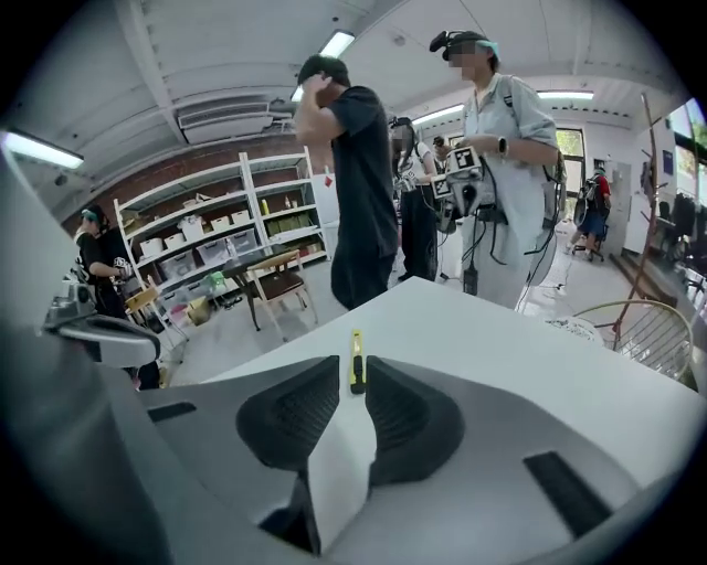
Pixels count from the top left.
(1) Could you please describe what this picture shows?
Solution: A gripper is positioned over a white table with a small yellow and black tool between its jaws, while several people stand in a room with white shelves behind it.
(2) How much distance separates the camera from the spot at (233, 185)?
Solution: 230.9 cm.
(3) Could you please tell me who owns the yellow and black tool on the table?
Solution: Sorry, the photo can't show that.
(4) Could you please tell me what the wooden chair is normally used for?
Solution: It is normally used for sitting on.
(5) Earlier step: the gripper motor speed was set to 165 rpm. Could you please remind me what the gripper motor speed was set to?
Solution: The gripper motor speed was set to 165 rpm.
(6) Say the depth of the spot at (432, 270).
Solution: 155.3 cm.
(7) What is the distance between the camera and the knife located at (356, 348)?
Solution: 19.9 cm.
